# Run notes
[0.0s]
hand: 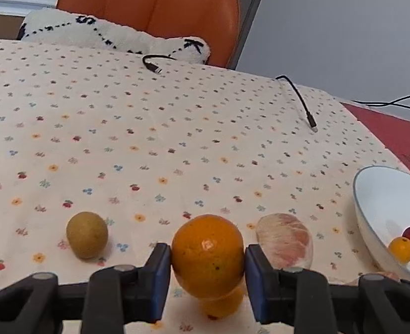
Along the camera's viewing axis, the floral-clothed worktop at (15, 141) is 285 mm out.
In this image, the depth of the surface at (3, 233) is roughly 207 mm.
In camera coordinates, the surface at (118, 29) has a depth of 846 mm.
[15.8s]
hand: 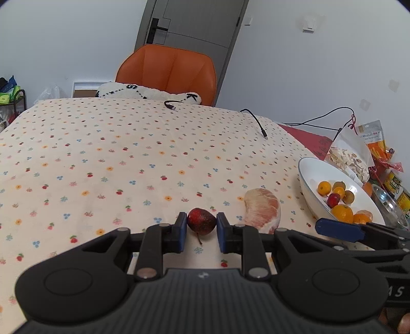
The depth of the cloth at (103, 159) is 219 mm.
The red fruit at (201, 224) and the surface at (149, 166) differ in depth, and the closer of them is the red fruit at (201, 224).
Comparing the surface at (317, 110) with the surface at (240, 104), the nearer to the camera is the surface at (317, 110).
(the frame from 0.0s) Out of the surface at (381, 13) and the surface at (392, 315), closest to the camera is the surface at (392, 315).
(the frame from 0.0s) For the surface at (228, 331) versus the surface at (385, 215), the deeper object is the surface at (385, 215).
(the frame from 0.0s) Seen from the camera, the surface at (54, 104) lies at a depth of 355 mm.
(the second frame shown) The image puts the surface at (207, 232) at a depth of 153 mm.
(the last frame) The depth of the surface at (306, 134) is 664 mm.
